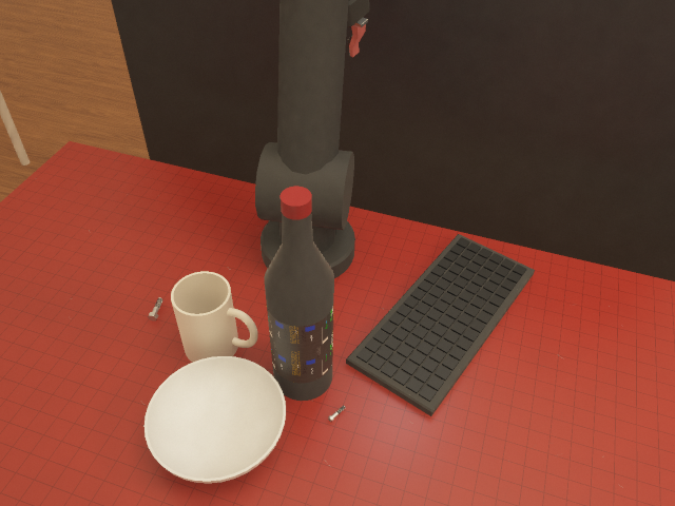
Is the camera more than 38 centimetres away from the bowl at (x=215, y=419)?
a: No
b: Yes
b
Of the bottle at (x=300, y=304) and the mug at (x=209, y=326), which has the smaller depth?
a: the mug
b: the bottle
b
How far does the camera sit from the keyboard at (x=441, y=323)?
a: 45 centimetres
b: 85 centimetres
b
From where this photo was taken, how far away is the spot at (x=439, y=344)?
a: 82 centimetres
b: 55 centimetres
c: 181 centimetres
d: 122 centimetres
a
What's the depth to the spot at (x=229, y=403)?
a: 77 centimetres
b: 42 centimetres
a
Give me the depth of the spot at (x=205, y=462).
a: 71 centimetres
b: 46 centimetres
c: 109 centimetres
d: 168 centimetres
a
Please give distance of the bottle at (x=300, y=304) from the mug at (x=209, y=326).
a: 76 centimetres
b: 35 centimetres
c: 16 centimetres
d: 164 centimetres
c
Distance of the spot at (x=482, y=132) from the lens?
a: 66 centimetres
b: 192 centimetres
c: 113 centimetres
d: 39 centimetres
c
